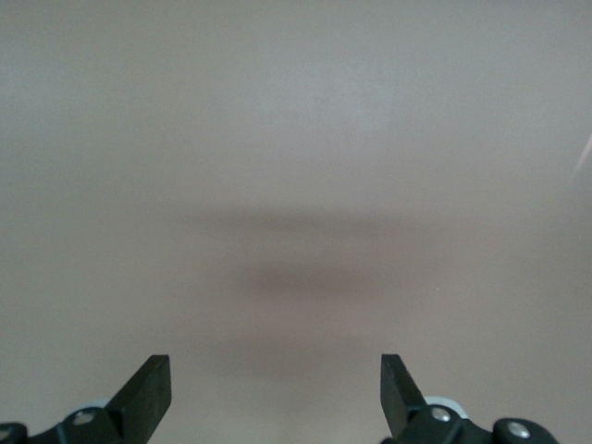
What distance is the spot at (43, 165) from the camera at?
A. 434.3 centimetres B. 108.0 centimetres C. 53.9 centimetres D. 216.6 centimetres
C.
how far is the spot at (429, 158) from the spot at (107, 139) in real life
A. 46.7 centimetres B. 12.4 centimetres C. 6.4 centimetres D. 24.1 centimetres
A.
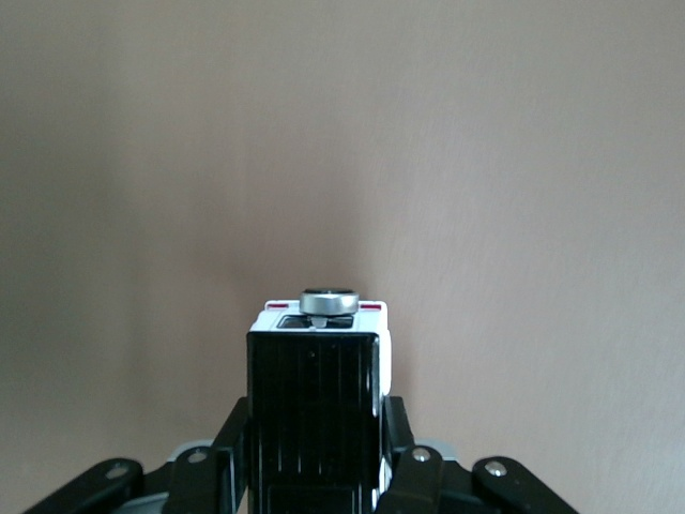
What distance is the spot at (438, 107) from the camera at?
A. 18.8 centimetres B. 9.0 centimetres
A.
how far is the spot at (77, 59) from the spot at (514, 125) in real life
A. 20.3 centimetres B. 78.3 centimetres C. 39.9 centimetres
A.
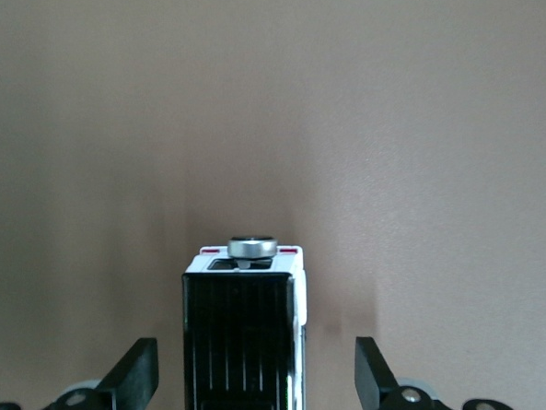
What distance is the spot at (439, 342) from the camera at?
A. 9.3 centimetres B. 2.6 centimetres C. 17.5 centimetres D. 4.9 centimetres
C.
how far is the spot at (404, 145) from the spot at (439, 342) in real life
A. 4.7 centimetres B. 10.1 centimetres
B.
